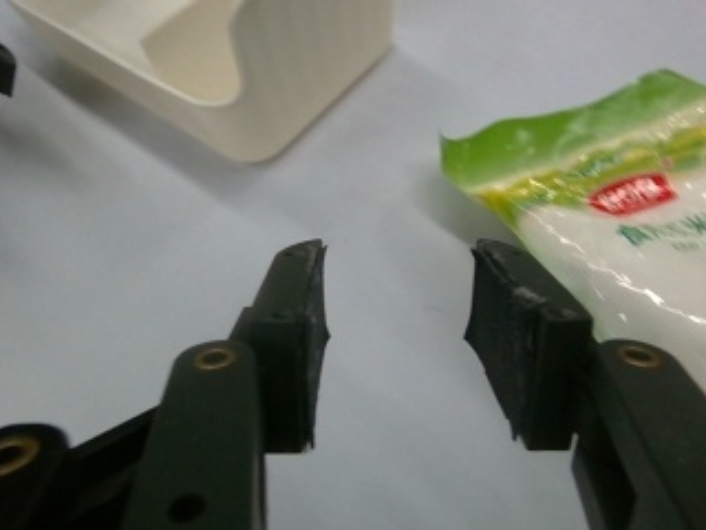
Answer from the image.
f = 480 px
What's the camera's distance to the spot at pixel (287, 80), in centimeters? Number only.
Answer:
22.8
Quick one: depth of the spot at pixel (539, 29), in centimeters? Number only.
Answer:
28.3
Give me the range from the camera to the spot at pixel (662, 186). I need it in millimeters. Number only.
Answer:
194
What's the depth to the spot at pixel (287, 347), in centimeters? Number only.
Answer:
7.5
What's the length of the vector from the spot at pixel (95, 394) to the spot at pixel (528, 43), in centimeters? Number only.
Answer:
29.3
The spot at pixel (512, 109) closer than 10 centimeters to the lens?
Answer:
No
